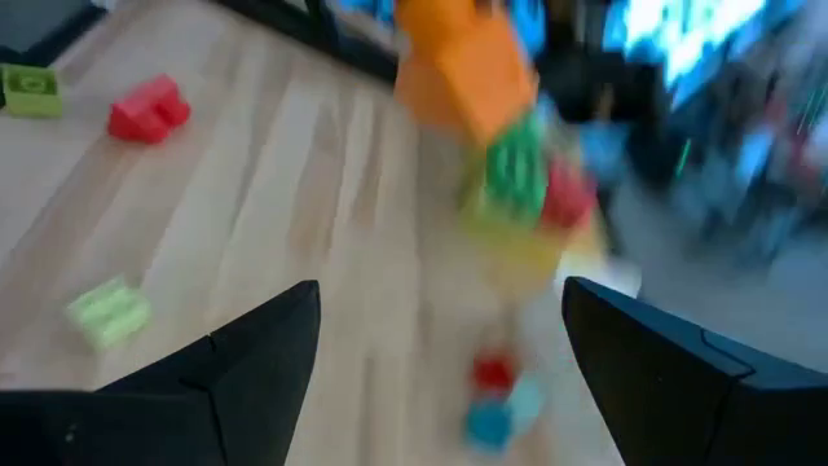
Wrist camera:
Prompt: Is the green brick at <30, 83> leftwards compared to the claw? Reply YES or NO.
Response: YES

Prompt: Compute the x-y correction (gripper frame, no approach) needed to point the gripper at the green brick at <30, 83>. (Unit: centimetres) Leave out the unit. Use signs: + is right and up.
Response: -30.7, 4.9

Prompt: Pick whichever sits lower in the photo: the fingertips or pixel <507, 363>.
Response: pixel <507, 363>

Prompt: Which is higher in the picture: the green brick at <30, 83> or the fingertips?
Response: the green brick at <30, 83>

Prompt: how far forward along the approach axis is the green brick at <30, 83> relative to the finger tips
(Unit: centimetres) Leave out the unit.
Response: 24.7

